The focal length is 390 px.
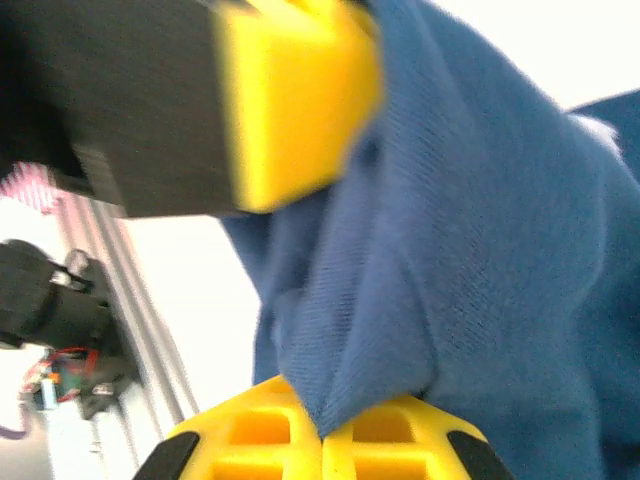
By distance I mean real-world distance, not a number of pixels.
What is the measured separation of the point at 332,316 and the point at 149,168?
0.139ft

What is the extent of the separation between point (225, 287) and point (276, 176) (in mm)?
328

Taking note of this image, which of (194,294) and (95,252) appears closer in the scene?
(194,294)

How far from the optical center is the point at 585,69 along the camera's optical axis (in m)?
0.317

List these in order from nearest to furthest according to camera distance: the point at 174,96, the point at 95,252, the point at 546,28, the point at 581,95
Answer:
the point at 174,96
the point at 581,95
the point at 546,28
the point at 95,252

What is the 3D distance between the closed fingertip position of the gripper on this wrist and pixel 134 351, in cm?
35.8

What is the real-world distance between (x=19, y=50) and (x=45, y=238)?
64.1 centimetres

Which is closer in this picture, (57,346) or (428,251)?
(428,251)

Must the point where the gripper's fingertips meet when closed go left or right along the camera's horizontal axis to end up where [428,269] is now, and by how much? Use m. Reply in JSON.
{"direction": "right", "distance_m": 0.018}

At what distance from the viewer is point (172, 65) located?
0.056 m

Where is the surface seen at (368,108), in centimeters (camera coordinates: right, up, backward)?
(0.9, 2.3, -6.9)

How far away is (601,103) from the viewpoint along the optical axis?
0.839 ft

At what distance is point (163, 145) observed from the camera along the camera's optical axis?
6.7 centimetres

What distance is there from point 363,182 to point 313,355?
0.031 meters

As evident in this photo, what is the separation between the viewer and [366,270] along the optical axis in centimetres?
6.6

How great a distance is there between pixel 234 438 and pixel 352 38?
6.8cm

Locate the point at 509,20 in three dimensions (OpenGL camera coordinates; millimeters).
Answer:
(189, 215, -379)

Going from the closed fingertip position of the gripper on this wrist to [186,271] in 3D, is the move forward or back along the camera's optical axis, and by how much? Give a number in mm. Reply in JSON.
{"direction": "forward", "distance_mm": 323}

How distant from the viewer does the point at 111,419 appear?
364 millimetres

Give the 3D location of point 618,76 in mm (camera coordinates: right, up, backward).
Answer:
(235, 128, -302)

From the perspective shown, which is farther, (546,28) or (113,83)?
(546,28)

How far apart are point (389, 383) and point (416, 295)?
0.016 metres

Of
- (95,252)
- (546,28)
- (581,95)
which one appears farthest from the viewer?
(95,252)

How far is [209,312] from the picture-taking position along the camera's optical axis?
37.4cm

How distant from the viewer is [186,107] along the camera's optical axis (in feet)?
0.197

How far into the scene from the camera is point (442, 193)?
0.217ft

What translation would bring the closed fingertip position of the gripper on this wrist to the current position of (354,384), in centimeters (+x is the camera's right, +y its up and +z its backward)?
(0.5, 1.2, 2.9)
